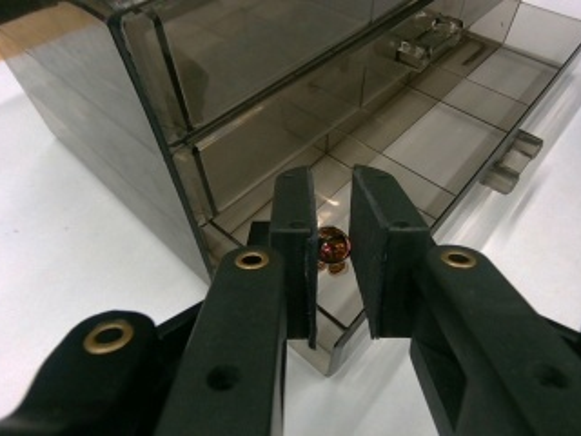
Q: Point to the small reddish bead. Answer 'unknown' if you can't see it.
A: (x=333, y=247)
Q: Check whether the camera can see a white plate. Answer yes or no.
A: no
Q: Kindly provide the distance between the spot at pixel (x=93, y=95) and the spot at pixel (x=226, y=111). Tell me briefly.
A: Between the spot at pixel (x=93, y=95) and the spot at pixel (x=226, y=111), the distance is 1.4 inches.
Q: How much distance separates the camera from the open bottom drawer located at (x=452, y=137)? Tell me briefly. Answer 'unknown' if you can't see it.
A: The open bottom drawer located at (x=452, y=137) lies at roughly 7.6 inches from the camera.
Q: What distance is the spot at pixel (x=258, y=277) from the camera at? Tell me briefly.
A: The distance from the camera to the spot at pixel (x=258, y=277) is 2.5 inches.
